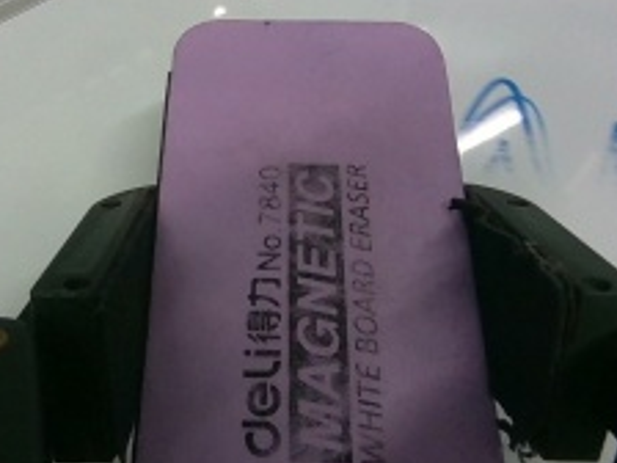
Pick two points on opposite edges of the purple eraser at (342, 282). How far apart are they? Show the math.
True span: about 4.4 cm
Endpoints: (155, 282), (469, 282)
Span in pixels = 469 - 155 = 314 px
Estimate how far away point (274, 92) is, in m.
0.097
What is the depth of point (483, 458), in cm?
7.4
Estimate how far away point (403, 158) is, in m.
0.092
